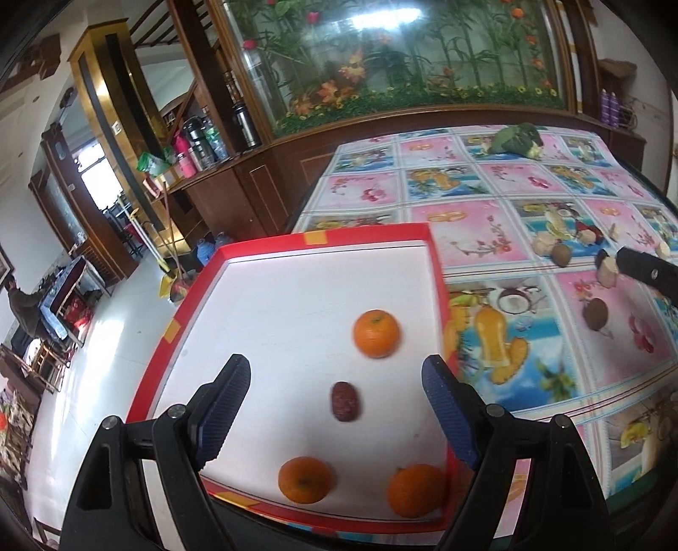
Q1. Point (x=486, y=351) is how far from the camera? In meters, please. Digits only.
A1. 0.171

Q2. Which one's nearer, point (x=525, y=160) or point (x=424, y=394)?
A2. point (x=424, y=394)

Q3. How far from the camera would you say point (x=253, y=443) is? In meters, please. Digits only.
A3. 0.158

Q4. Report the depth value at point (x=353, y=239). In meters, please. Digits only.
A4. 0.281

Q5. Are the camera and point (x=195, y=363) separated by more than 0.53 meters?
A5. no

